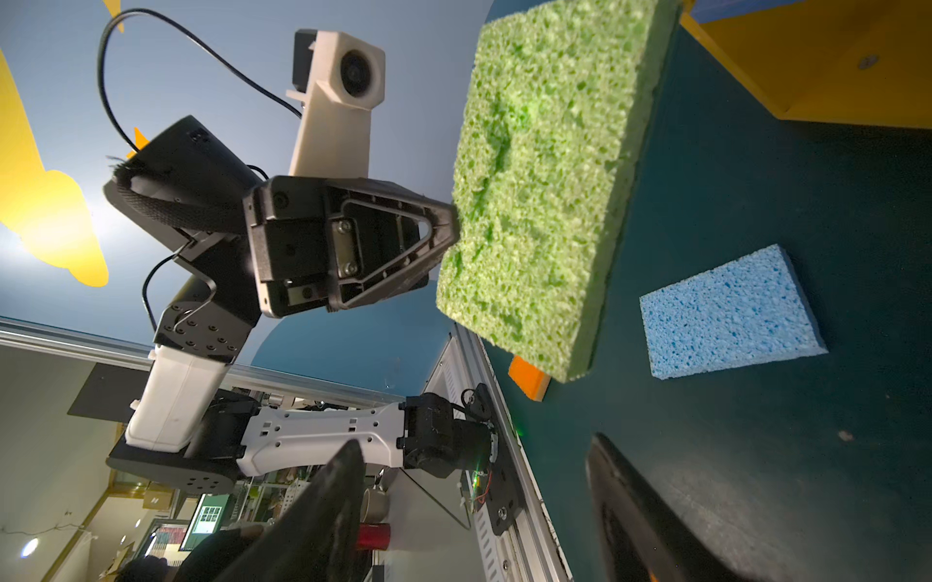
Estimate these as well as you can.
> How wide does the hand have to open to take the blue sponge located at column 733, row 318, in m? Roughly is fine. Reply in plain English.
The real-world width of the blue sponge located at column 733, row 318 is close to 0.08 metres.
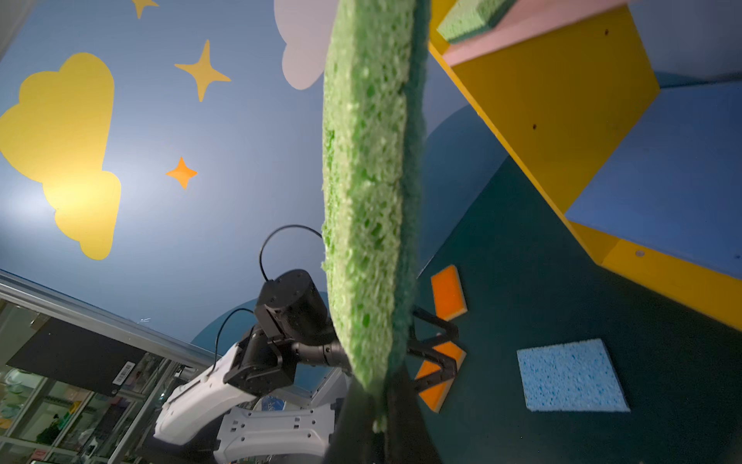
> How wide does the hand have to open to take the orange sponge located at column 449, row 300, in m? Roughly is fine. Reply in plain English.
The real-world width of the orange sponge located at column 449, row 300 is close to 0.07 metres.
